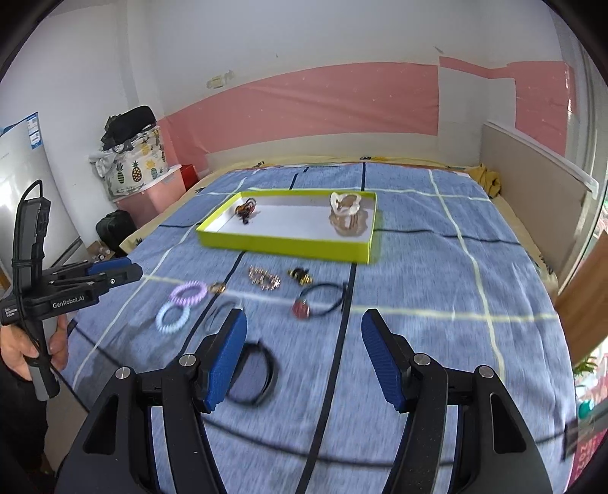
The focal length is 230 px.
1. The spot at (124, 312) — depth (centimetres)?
It's about 27.1 centimetres away.
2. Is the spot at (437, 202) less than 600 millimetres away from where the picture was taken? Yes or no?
Yes.
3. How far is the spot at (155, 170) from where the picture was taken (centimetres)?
I'd estimate 124.1 centimetres.
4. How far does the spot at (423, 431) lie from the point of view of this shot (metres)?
Around 0.042 metres.
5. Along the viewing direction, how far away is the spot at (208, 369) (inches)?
Depth: 2.7 inches.
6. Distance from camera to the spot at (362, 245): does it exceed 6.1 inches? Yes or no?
Yes.
